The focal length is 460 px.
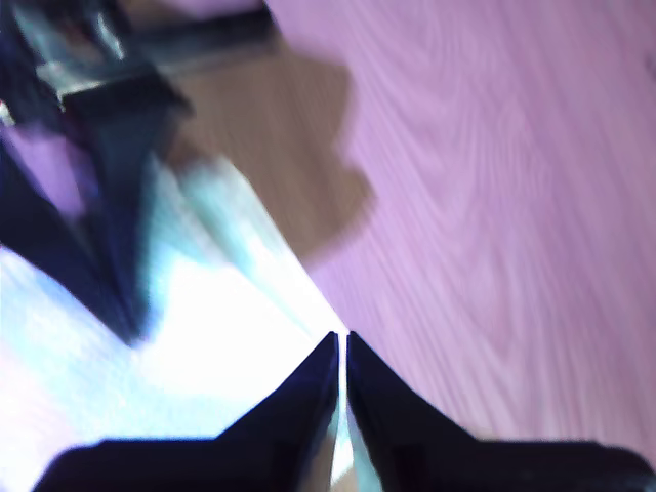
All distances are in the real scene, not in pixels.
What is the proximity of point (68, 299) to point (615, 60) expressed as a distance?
303mm

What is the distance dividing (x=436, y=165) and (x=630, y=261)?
0.107 metres

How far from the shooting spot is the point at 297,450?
0.070 meters

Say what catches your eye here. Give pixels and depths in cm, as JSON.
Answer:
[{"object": "tea towel", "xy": [205, 360], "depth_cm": 18.9}]

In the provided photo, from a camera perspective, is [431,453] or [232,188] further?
[232,188]

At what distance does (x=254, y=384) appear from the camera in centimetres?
19.0

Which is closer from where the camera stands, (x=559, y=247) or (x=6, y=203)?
(x=6, y=203)

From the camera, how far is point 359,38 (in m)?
0.243

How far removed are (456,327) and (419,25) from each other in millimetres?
161

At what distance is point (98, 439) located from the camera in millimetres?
178

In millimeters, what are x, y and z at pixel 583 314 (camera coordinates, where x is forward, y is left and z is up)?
(219, -117, -31)

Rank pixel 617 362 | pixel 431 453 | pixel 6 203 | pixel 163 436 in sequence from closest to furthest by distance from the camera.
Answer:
pixel 431 453
pixel 6 203
pixel 163 436
pixel 617 362

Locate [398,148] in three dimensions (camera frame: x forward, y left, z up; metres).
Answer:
(0.230, -0.031, 0.050)

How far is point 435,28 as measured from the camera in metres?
0.251

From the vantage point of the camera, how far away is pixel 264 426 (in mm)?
81

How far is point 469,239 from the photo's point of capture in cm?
22.2

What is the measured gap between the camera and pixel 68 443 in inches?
6.94

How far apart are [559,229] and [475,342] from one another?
73mm
